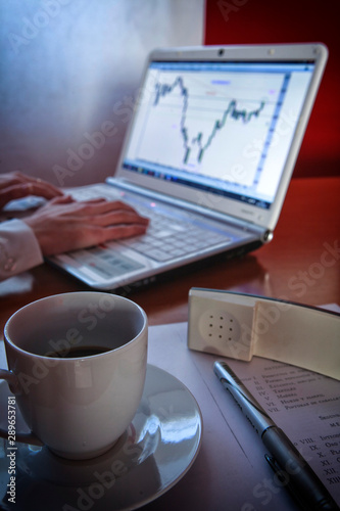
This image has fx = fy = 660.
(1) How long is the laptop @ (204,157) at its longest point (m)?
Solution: 0.442 m
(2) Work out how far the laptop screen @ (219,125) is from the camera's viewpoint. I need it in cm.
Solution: 98.4 cm
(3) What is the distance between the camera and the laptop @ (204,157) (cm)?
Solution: 99.3 cm
